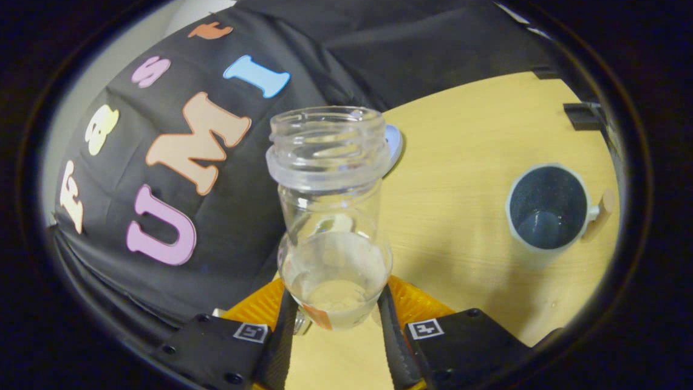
(1) Please report the distance between the lens and the spot at (446, 129). [millimetres] Answer in JSON.
Solution: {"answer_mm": 364}
(2) Is the spot at (212, 274) more than 400 mm from where the picture was taken? Answer in JSON.
Solution: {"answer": true}
(3) Camera-wise, the spot at (226, 154) or the spot at (211, 323), which is closer? Answer in JSON.
Solution: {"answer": "spot at (211, 323)"}
(4) If you stretched a string from the spot at (212, 274) straight to the spot at (226, 154), how long would it be (millimetres)? Answer in JSON.
Solution: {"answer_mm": 500}
(5) For this image, determine the depth of the spot at (246, 204). [millimetres] Answer in JSON.
Solution: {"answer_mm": 626}
(6) How much distance lies between the spot at (251, 157) and the spot at (246, 204), point to point (millimetres)? Answer in JSON.
Solution: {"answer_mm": 191}
